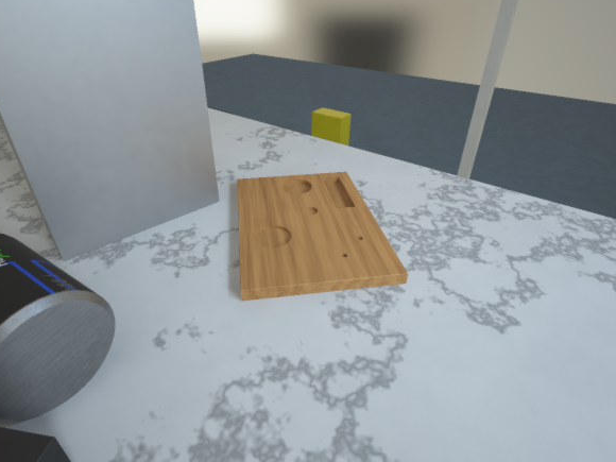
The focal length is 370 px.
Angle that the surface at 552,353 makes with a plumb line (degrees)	90°
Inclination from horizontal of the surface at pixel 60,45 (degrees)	90°
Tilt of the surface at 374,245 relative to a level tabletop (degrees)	0°
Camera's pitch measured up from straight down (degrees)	55°
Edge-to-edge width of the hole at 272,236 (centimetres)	3 centimetres
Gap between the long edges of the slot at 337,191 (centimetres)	2 centimetres
